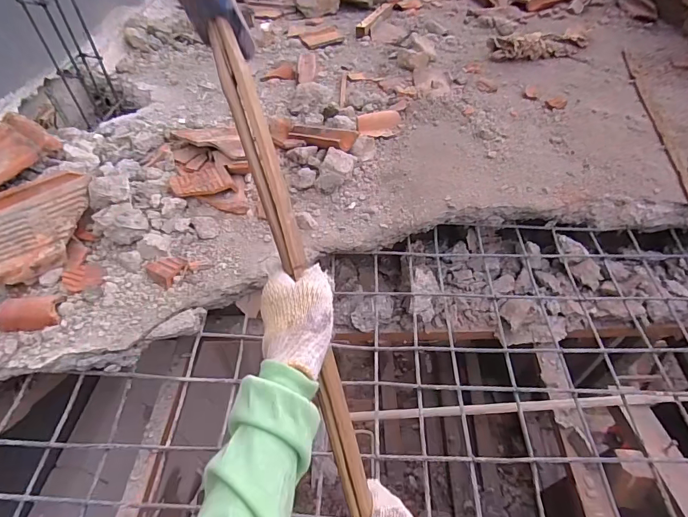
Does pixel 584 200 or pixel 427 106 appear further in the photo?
pixel 427 106

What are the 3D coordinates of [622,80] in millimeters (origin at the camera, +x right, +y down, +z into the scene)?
(937, -597, 1313)

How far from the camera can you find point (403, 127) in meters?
1.15

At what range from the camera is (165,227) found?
0.88 metres

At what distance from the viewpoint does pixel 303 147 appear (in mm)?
987

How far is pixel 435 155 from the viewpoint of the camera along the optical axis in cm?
107.5

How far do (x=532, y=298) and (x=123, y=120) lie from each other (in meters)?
1.25

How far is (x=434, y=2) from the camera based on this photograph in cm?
182.8

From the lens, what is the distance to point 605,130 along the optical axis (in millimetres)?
1120

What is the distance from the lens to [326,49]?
4.992 feet

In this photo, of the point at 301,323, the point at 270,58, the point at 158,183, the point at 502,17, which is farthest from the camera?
the point at 502,17

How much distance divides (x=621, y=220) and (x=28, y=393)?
1.43 meters

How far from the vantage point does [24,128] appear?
3.204 feet

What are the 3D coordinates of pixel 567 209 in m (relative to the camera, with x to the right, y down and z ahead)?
(0.544, -0.120, 0.953)

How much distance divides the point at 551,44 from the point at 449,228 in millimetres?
849

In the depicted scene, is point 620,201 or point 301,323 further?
point 620,201

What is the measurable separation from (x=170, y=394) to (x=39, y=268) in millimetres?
368

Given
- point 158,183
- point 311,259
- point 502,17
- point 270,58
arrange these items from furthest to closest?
point 502,17 → point 270,58 → point 158,183 → point 311,259

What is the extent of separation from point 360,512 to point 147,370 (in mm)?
715

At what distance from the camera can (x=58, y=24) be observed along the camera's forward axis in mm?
1140

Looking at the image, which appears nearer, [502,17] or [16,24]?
[16,24]

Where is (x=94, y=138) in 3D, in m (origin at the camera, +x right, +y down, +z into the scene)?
(-0.652, -0.315, 1.055)

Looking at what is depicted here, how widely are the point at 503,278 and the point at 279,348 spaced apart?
810 mm
